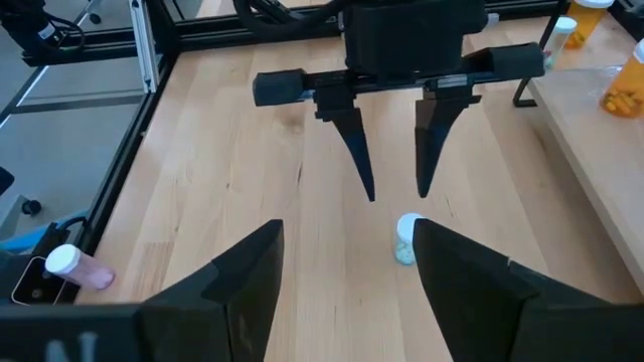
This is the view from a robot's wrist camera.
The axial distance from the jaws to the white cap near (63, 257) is 0.153 m.
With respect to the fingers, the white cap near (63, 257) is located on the left.
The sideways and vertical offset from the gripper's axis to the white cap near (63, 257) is 0.248 m left and 0.119 m down.
